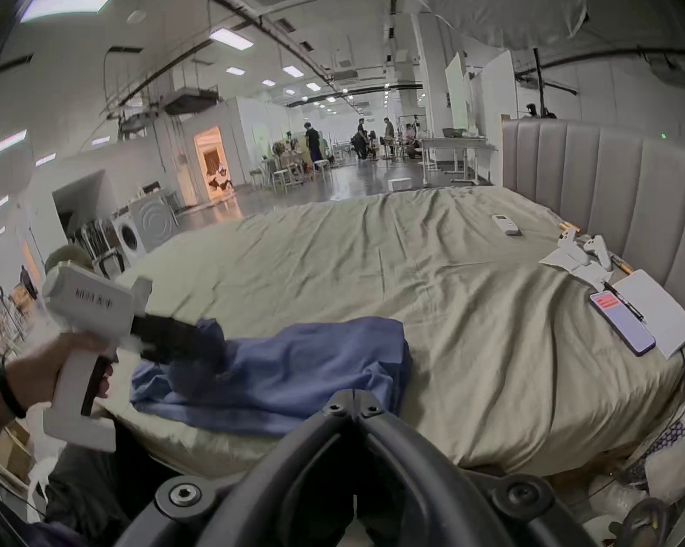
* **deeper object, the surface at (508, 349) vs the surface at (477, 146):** surface at (477, 146)
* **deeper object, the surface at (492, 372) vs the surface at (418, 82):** surface at (418, 82)
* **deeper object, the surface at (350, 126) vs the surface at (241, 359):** surface at (350, 126)
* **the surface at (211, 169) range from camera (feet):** 22.1
